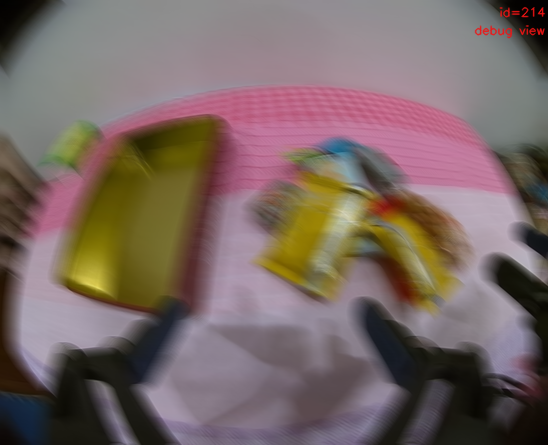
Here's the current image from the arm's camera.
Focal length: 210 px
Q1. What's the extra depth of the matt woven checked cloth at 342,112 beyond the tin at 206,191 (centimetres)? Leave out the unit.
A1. 11.7

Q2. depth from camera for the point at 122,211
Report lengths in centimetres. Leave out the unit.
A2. 23.4

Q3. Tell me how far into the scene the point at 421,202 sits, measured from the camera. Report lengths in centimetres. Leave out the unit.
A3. 17.1

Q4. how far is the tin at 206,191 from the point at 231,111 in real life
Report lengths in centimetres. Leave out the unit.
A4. 21.9

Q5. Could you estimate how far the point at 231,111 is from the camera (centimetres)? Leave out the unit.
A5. 31.8

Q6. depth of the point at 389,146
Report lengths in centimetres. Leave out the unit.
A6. 26.4

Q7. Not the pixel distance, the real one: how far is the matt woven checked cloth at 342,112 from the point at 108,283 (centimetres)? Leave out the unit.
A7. 43.4

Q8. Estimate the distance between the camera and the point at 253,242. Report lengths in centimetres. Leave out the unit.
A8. 20.3

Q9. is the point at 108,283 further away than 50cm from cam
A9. No.

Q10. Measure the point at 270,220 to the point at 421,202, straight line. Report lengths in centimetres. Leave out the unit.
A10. 15.5

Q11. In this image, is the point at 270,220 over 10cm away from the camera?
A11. Yes.

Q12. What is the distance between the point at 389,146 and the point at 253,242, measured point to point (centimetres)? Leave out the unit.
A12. 25.1

